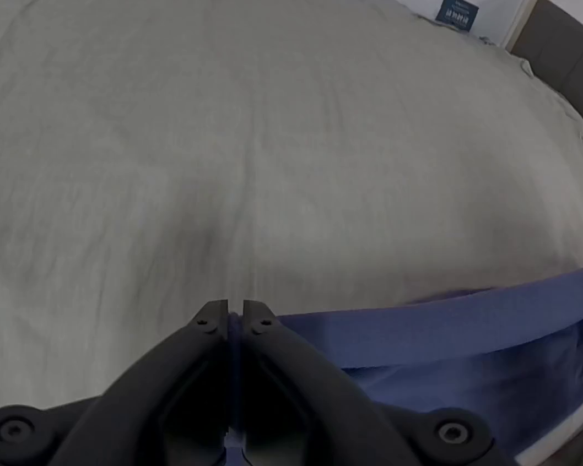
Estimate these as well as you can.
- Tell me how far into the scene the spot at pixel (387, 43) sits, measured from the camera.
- The spot at pixel (387, 43) sits about 57.6 cm away.
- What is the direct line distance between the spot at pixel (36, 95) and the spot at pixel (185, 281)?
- Looks like 30.1 cm.
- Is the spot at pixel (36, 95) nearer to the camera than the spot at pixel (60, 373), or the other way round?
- The nearer one is the spot at pixel (60, 373).
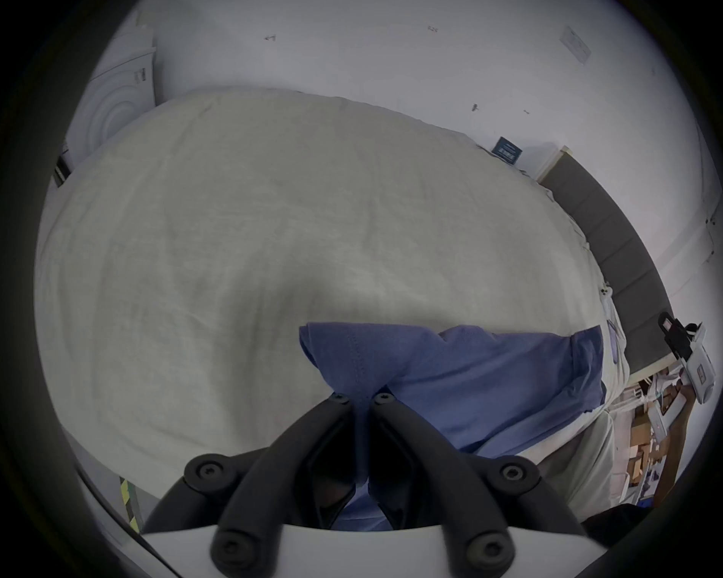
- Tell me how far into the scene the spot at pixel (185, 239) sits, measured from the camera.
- The spot at pixel (185, 239) sits about 18.9 cm away.
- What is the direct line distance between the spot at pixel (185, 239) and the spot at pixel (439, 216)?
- Looks like 36.2 cm.
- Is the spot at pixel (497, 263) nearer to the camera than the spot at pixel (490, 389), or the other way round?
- The nearer one is the spot at pixel (490, 389).
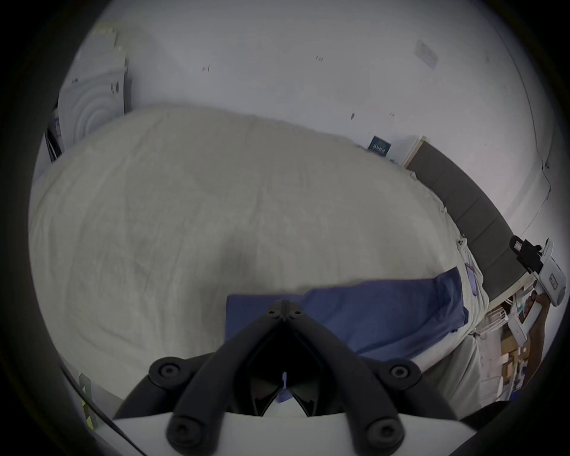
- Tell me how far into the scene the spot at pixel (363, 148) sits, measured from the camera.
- The spot at pixel (363, 148) sits about 94.3 cm away.
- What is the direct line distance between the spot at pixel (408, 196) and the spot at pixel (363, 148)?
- Looks like 49.3 cm.
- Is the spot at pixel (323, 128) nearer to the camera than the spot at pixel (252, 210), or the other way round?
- The nearer one is the spot at pixel (252, 210).
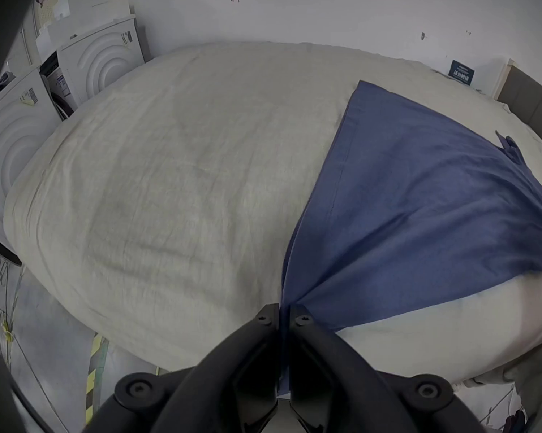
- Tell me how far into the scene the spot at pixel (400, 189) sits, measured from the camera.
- The spot at pixel (400, 189) sits about 20.3 cm away.
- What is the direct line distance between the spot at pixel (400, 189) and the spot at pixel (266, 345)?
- Looks like 21.6 cm.
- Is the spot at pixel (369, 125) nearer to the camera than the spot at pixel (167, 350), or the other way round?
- The nearer one is the spot at pixel (167, 350).
